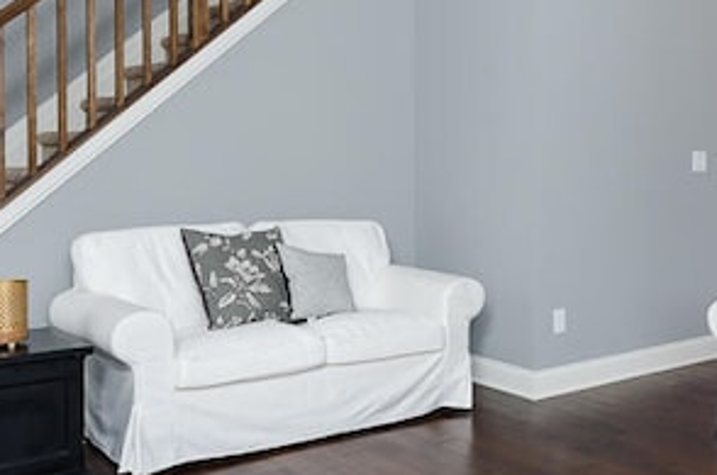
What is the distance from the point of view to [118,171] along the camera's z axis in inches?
193

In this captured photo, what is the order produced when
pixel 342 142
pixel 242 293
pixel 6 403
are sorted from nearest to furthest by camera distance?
pixel 6 403 → pixel 242 293 → pixel 342 142

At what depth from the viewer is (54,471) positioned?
12.9ft

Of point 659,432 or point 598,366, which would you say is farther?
point 598,366

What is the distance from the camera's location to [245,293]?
15.1ft

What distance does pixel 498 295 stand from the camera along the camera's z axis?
517 centimetres

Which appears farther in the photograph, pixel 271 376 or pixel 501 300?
pixel 501 300

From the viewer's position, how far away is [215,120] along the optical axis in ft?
16.8

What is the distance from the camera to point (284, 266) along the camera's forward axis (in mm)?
4759

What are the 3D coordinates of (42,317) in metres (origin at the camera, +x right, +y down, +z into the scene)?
(-1.37, 0.34, 4.74)

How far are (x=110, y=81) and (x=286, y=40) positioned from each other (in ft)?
4.35

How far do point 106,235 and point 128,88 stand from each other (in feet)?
3.89

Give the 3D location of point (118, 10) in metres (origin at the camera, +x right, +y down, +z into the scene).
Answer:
(-1.11, -1.07, 4.87)

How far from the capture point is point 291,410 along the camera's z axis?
433 centimetres

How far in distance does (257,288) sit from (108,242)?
671mm

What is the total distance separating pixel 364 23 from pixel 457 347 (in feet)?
6.16

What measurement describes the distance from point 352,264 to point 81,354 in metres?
1.55

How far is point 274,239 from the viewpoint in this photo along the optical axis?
15.9ft

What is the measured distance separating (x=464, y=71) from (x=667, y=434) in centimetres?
215

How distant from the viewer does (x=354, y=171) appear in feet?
18.3

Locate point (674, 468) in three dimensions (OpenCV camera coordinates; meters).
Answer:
(1.23, 0.90, 3.88)

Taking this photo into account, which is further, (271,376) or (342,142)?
(342,142)

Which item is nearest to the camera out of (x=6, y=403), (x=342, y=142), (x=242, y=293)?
(x=6, y=403)
